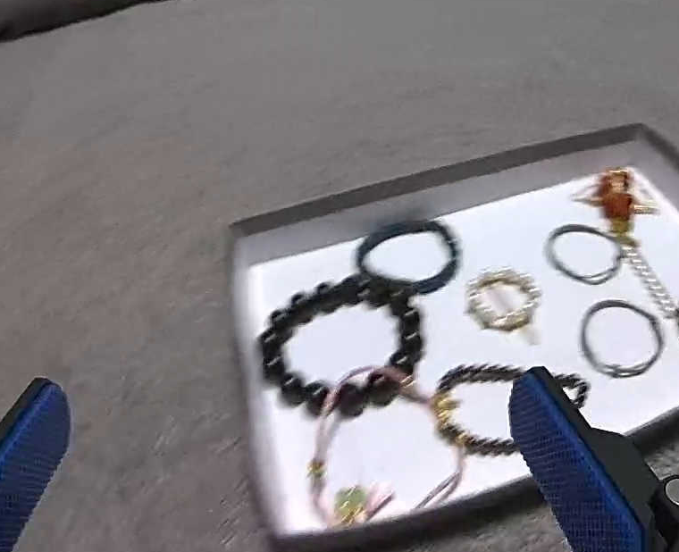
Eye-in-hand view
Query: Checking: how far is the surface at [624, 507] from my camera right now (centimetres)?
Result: 7.1 centimetres.
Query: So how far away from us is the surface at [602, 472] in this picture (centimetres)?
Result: 7.9 centimetres.
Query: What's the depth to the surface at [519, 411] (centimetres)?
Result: 11.3 centimetres.
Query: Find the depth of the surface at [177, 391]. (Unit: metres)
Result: 0.270 metres.
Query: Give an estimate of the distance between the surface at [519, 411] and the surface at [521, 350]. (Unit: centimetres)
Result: 16.1 centimetres.
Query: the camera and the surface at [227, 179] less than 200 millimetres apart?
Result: No.
